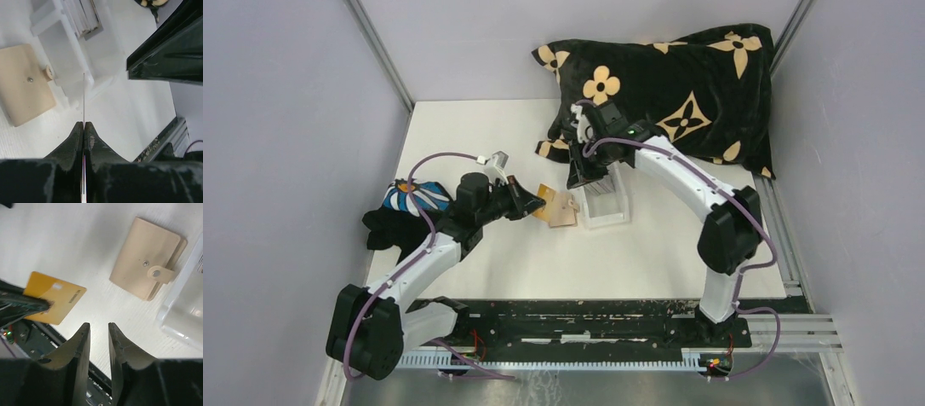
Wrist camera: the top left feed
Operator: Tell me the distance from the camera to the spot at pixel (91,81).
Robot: 10.6 inches
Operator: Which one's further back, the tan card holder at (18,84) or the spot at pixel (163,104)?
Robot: The spot at pixel (163,104)
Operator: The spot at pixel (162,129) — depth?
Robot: 24.7 inches
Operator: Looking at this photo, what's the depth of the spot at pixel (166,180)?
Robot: 1.3 inches
